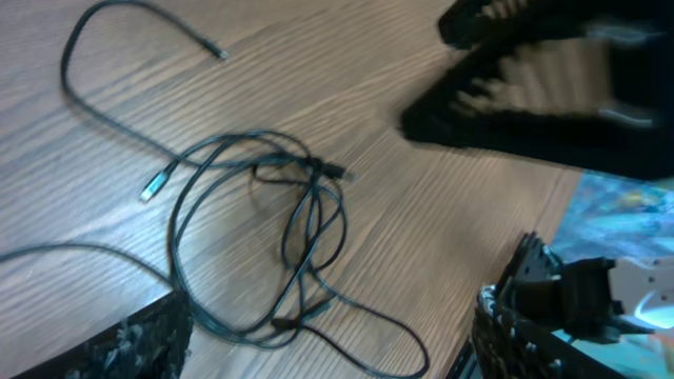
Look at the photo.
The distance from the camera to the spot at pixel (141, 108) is 33 centimeters.
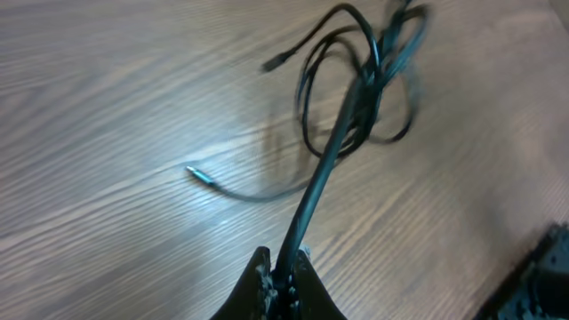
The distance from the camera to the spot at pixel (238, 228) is 32 centimeters.
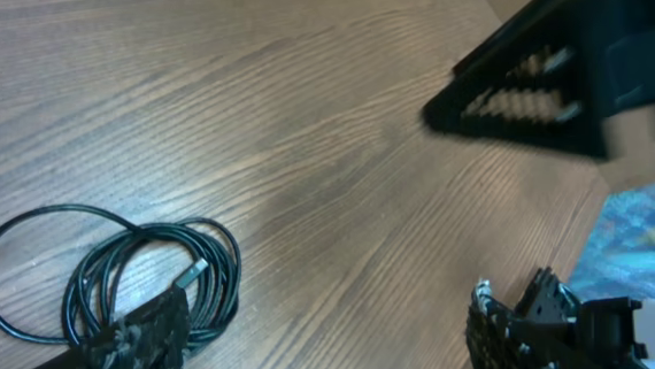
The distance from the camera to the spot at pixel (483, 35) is 77 centimeters.
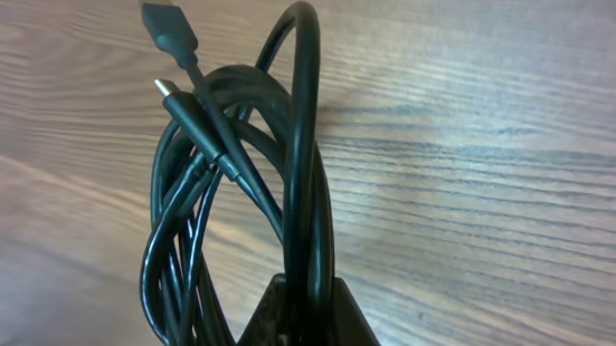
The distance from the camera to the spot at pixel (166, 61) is 30 centimeters.
